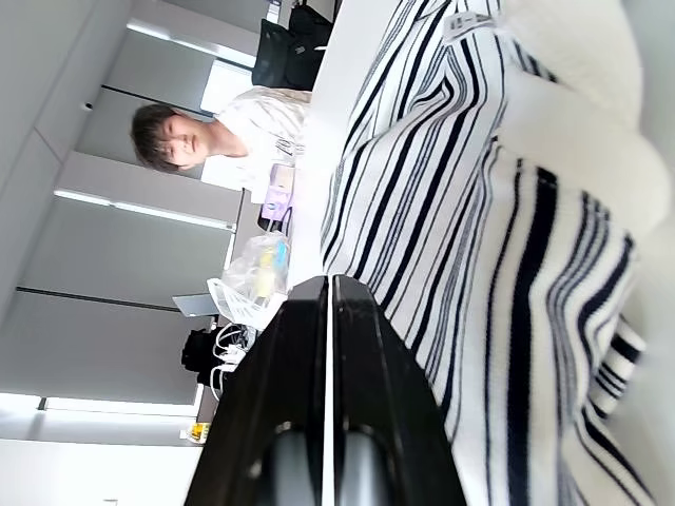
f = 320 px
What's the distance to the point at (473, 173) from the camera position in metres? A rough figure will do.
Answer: 0.13 metres
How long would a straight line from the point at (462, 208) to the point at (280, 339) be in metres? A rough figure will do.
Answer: 0.09 metres
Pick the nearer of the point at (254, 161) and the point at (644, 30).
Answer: The point at (644, 30)
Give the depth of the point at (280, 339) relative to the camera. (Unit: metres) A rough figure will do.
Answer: 0.06 metres
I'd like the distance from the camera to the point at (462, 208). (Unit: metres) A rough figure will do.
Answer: 0.13 metres
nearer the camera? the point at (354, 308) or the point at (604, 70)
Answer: The point at (354, 308)
